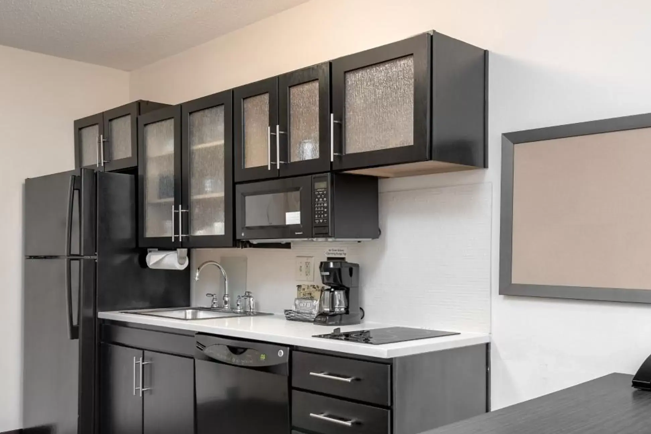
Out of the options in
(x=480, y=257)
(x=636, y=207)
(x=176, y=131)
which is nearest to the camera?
(x=636, y=207)

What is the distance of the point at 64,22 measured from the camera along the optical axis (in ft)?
11.8

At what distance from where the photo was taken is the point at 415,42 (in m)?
2.51

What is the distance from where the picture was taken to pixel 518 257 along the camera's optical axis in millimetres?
2565

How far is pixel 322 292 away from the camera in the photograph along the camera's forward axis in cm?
302

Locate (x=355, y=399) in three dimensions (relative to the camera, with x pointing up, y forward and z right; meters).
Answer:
(-0.63, 2.29, 0.10)

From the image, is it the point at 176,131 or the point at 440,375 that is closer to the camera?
the point at 440,375

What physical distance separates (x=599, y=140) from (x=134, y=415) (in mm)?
2453

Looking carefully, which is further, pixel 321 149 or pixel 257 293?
pixel 257 293

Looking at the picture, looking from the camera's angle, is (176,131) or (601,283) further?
(176,131)

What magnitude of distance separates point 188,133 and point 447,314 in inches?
65.2

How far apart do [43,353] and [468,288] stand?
2455 mm

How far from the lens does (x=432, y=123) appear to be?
2460 millimetres

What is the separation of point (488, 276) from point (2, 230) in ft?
9.45

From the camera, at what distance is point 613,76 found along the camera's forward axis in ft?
7.83

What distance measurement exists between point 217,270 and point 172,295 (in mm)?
317

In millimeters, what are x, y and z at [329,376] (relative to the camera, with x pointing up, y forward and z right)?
(-577, 2375, 12)

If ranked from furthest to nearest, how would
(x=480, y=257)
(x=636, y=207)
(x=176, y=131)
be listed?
(x=176, y=131) → (x=480, y=257) → (x=636, y=207)

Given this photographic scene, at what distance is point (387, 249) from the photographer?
3.02 meters

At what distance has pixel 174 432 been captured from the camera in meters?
3.02

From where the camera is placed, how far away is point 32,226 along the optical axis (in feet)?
12.6

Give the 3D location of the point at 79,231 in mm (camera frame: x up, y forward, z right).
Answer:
(-77, 3502, -1342)

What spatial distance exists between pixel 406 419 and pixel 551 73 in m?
1.35
